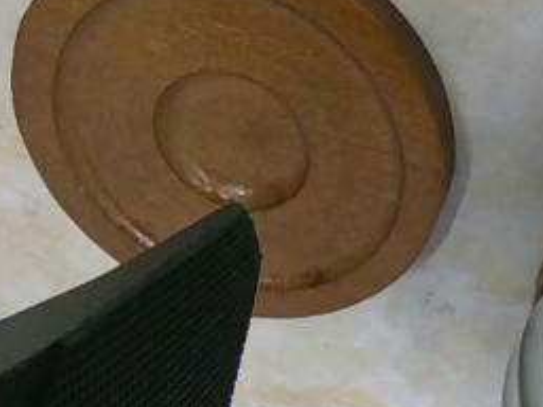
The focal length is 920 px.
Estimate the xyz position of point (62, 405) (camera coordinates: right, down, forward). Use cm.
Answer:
(-1.8, 1.8, 9.5)

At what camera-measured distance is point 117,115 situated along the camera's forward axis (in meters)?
0.243

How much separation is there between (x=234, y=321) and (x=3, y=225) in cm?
16.6

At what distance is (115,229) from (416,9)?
10.5 cm

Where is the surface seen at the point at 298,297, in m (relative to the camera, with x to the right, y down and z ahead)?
(0.008, 0.025, 0.257)

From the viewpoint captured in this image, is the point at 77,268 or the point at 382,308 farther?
the point at 77,268

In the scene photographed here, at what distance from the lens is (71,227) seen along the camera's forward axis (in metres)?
0.286

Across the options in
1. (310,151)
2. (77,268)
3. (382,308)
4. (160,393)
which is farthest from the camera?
(77,268)

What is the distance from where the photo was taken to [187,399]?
4.98 inches

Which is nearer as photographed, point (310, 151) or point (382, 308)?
point (310, 151)

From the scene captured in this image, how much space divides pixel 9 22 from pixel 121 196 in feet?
0.169

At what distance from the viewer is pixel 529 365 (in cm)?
18.4

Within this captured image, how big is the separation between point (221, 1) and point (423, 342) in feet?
0.371

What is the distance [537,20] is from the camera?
7.73 inches

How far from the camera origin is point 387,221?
23.1cm

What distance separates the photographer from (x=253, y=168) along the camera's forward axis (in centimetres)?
24.1

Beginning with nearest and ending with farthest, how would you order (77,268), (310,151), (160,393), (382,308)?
(160,393) → (310,151) → (382,308) → (77,268)

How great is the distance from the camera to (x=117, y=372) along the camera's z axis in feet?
0.347

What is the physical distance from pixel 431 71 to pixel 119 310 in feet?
0.403

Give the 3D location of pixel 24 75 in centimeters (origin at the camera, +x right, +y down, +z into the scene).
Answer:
(-5.8, -3.2, 24.3)

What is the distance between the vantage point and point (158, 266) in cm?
12.2

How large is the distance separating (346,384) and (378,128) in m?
0.099
